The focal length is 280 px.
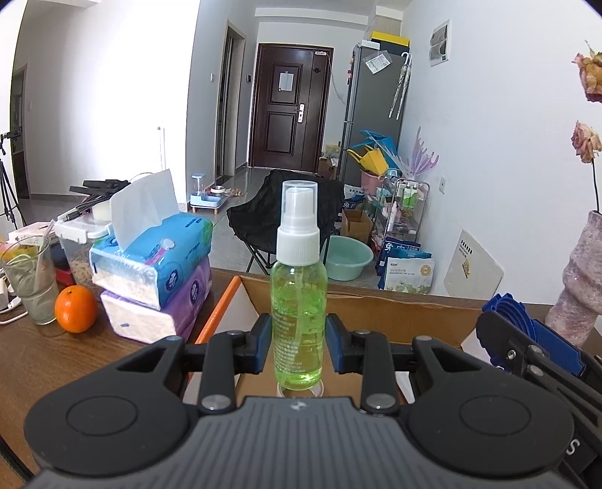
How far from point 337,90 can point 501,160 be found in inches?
139.48

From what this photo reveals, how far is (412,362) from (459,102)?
1.765m

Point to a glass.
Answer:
(30, 282)

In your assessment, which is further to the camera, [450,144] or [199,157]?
[199,157]

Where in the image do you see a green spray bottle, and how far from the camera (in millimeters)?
(299,301), 136 millimeters

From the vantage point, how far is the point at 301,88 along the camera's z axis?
12.621ft

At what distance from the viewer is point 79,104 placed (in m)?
2.004

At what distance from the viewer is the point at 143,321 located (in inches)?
10.59

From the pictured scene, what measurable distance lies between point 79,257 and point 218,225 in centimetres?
210.9

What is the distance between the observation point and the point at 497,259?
94.5 cm

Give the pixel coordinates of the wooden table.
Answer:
[57, 361]

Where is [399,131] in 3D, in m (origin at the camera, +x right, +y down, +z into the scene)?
(0.987, -1.196, 2.503)

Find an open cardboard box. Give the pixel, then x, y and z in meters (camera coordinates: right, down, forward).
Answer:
(395, 312), at (0.114, 0.073, 0.315)

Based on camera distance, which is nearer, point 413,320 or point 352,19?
point 413,320

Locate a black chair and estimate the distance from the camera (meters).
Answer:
[262, 211], 1.544 meters

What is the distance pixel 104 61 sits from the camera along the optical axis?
1.806 meters

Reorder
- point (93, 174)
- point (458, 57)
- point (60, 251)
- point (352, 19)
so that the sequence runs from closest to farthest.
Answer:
point (60, 251), point (458, 57), point (93, 174), point (352, 19)

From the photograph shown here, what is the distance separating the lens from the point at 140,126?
2149mm

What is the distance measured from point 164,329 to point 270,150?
4409 mm

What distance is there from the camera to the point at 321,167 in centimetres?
407.8

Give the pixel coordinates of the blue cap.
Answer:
(508, 312)

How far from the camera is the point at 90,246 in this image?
0.281 meters

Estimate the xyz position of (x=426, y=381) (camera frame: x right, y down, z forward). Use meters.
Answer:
(0.038, 0.039, 0.072)
